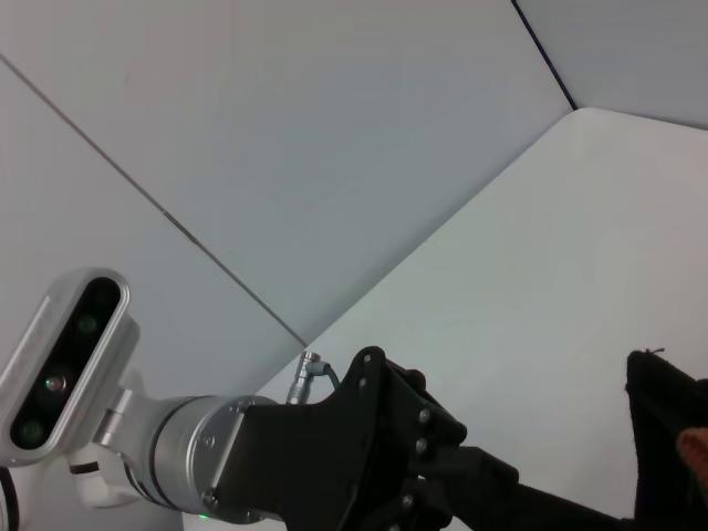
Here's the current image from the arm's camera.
The spot at pixel x=250, y=29 is how far from the camera (centimeters)? 60.0 cm.
How much distance separates the camera from the spot at pixel x=535, y=104 (centimeters)? 71.4 cm.
distance the spot at pixel x=159, y=364 and the spot at pixel x=531, y=104
Measure in centimeters. 47.4 cm.
I want to know how far the spot at pixel x=159, y=364 is from the camera. Measure in centimeters. 69.5 cm.
The spot at pixel x=531, y=104 — depth (centimeters)? 71.2 cm.
Find the depth of the spot at pixel x=424, y=158. Measure in centimeters. 70.0 cm.
depth from camera for the spot at pixel x=229, y=231
Measure in centimeters. 66.6 cm.
